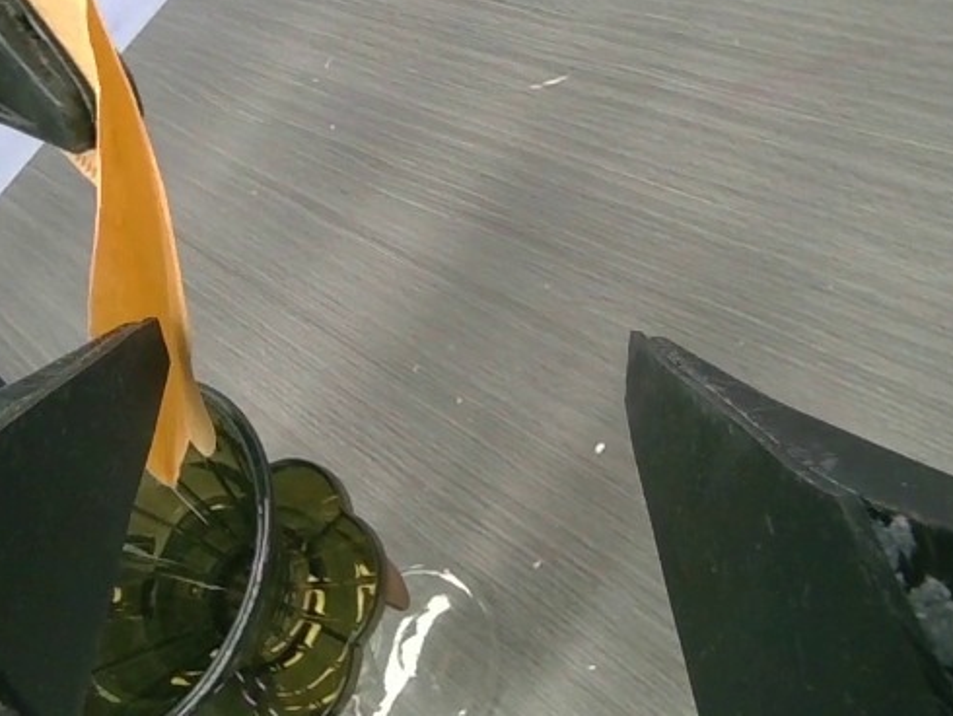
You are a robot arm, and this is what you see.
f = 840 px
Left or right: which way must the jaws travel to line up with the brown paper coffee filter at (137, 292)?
left
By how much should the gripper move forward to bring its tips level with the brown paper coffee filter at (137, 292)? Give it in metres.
0.012
